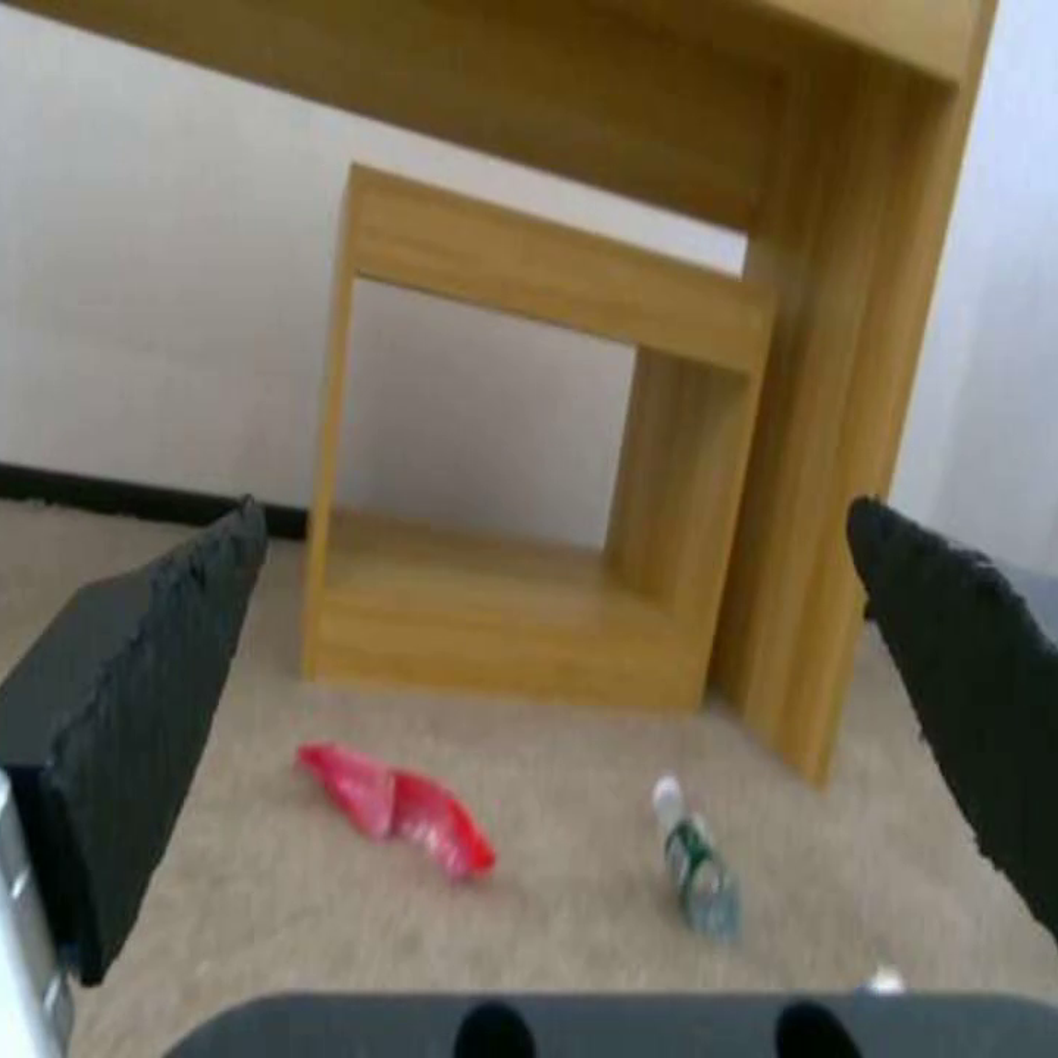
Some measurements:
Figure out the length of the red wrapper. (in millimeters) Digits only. 215
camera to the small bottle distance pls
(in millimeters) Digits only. 659
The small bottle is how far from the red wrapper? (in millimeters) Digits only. 285
